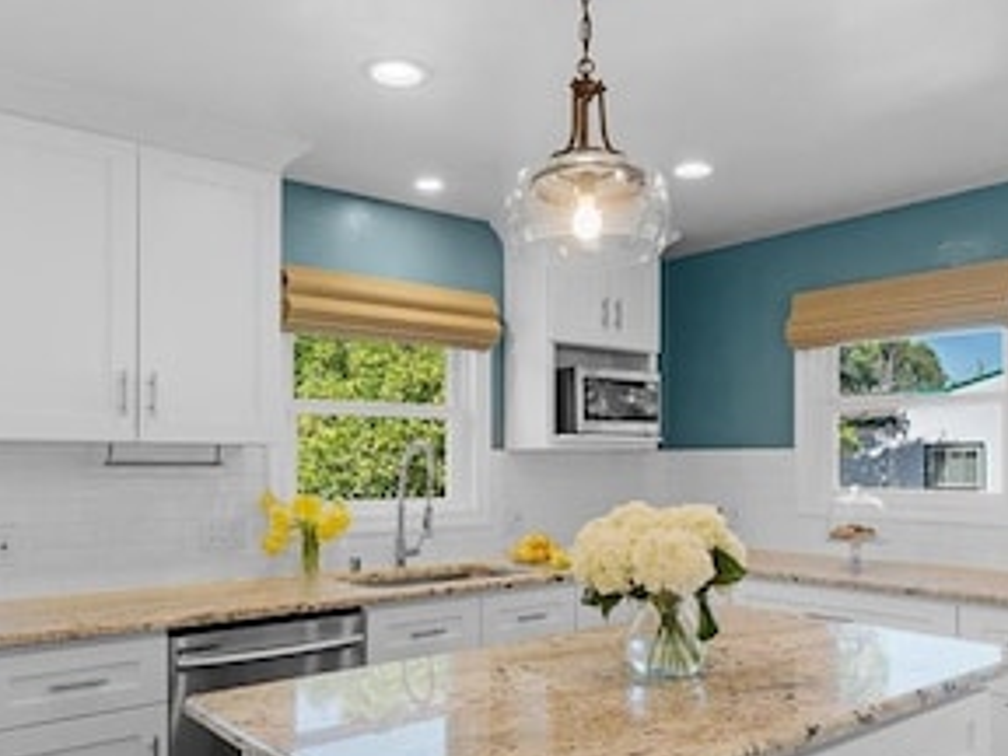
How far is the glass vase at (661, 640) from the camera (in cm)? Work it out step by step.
Edge pixels: (660, 599), (660, 680)
Physical size ≈ 16.1 cm
Apparent size = 680 - 599 = 81 px
Focal length ≈ 980 px
Depth = focal length * physical size / apparent size = 980 * 16.1 / 81 = 194.8 cm
